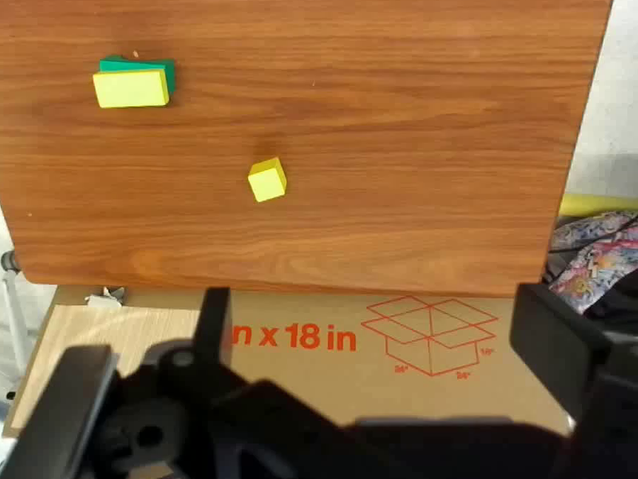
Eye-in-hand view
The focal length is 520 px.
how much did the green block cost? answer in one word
unknown
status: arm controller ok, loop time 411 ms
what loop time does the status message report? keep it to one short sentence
the loop time is 411 ms.
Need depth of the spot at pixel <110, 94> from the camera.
44.6cm
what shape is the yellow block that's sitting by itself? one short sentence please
it looks like a small cube.
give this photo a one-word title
blocks
